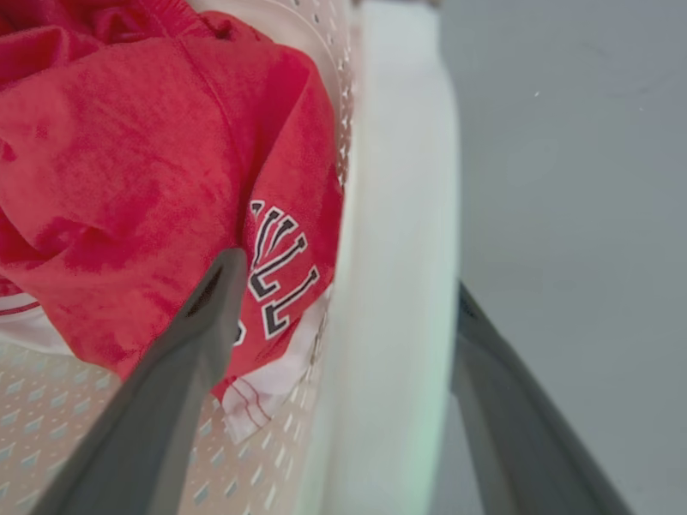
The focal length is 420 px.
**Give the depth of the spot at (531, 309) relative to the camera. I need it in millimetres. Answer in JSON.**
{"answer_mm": 229}

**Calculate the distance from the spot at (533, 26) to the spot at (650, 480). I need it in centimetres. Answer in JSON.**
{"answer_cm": 24.6}

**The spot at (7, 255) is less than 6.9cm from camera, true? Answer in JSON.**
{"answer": false}

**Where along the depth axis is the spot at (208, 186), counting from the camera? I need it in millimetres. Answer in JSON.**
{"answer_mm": 161}

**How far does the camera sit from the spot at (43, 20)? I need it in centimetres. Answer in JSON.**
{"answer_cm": 15.6}

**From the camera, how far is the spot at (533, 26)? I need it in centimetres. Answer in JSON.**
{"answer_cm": 19.0}

